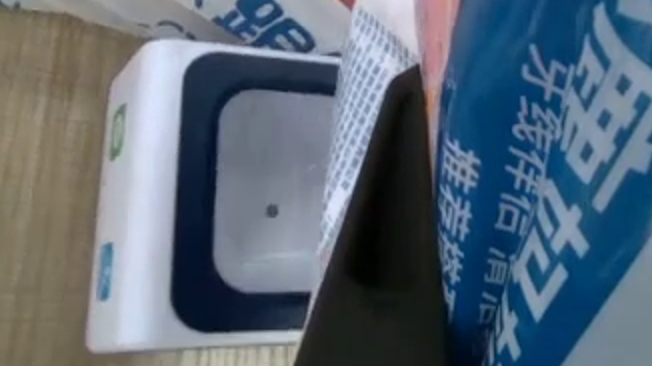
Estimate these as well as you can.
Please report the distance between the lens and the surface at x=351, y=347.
Looks like 7.7 cm.
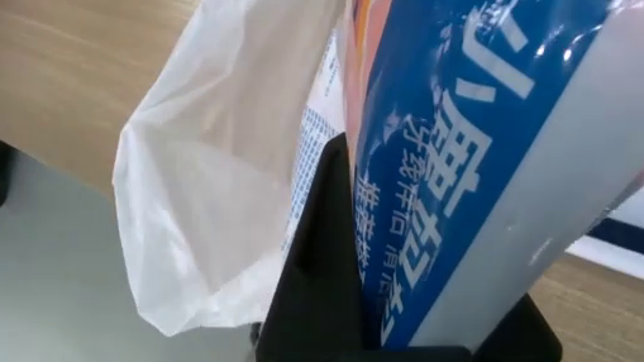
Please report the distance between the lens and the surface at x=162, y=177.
Looks like 23.9 cm.
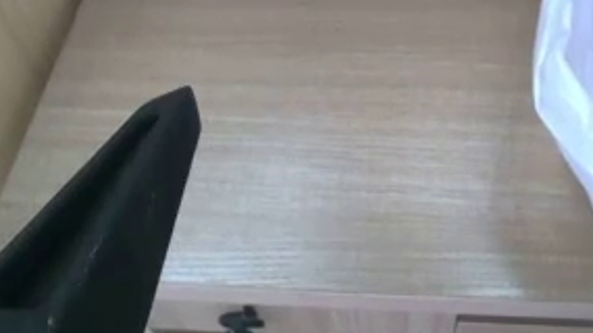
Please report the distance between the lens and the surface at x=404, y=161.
Looks like 41.8 cm.
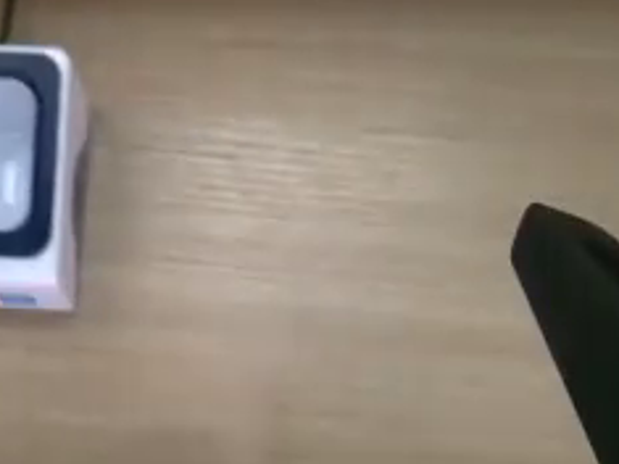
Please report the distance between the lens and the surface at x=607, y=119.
Looks like 39.0 cm.
